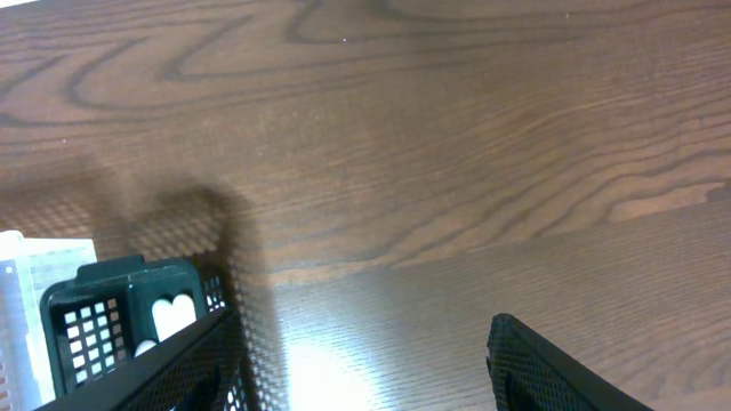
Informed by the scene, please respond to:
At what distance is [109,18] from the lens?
0.392 m

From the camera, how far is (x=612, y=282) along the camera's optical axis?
36.9cm

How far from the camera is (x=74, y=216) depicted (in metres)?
0.385

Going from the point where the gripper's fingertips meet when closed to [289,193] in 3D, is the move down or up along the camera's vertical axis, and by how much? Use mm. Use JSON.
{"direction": "up", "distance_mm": 45}

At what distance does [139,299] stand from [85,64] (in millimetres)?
256

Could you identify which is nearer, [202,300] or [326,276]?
[202,300]

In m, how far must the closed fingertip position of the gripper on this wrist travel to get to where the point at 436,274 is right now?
0.291

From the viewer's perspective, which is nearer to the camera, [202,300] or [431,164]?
[202,300]

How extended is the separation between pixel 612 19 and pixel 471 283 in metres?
0.310

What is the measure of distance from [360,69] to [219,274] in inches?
10.09

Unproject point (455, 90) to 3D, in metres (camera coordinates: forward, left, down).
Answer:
(0.381, -0.096, -0.116)

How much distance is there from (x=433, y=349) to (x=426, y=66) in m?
0.289

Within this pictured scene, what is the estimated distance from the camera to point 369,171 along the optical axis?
14.94 inches

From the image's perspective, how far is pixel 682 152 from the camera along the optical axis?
0.373 meters

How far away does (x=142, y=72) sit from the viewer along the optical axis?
389mm

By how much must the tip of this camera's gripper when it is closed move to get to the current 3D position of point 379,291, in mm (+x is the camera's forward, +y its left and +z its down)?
(279, -18, 54)

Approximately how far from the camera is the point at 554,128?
37.7 centimetres

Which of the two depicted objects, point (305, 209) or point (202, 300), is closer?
point (202, 300)

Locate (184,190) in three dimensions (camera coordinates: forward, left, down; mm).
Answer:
(383, 184, -14)

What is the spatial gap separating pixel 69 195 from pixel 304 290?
0.268 metres

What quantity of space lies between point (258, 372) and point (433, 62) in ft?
1.196

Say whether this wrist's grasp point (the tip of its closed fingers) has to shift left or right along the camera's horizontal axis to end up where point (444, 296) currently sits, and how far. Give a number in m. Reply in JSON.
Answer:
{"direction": "right", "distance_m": 0.083}

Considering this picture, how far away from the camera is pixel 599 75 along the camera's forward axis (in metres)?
0.378

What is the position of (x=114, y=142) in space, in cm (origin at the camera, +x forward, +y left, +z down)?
(38.7, 26.1, -6.5)

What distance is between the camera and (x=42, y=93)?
15.38 inches
